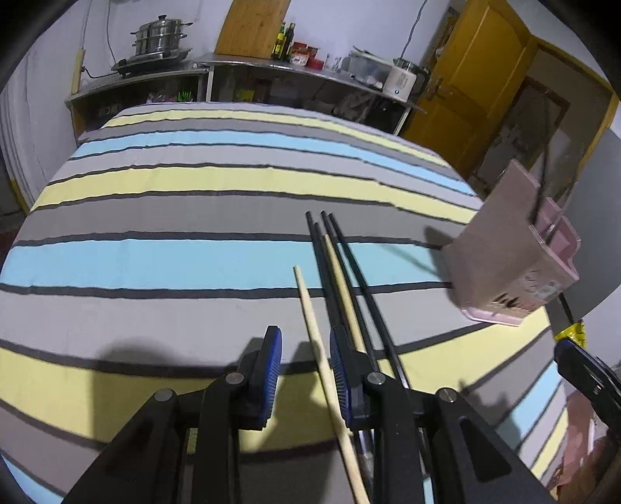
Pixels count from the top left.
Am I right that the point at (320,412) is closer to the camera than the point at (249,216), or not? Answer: yep
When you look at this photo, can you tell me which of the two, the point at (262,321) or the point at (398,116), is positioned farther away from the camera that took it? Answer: the point at (398,116)
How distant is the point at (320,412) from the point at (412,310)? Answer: 11.2cm
